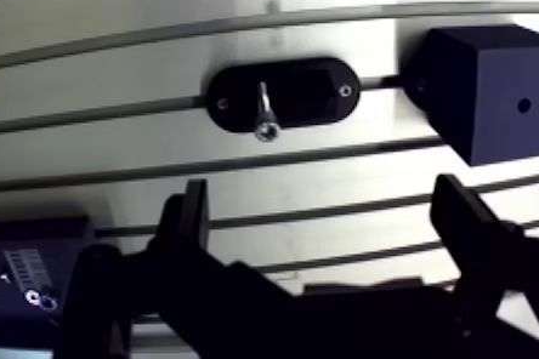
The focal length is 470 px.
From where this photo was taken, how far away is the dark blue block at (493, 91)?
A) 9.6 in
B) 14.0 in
A) 9.6 in
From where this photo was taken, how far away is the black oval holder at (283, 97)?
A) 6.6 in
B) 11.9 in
B) 11.9 in
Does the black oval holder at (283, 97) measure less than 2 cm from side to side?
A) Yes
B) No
B) No
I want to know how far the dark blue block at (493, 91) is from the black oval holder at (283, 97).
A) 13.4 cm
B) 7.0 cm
A) 13.4 cm
